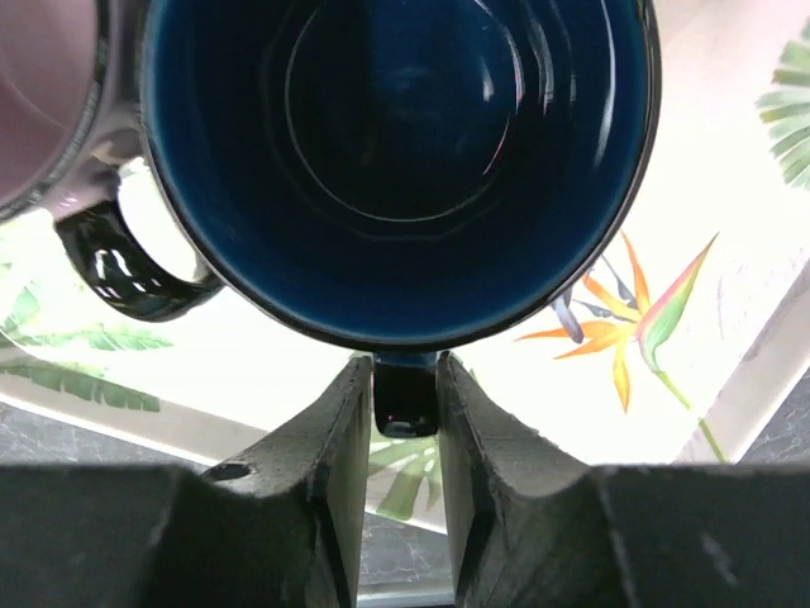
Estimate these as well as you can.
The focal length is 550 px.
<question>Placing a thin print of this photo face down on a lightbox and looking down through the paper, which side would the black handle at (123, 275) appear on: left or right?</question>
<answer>Right.</answer>
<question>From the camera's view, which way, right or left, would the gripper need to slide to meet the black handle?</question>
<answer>Left.</answer>
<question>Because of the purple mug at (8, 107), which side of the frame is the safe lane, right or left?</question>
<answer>Right.</answer>
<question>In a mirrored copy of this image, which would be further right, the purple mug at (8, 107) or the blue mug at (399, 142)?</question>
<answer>The purple mug.</answer>
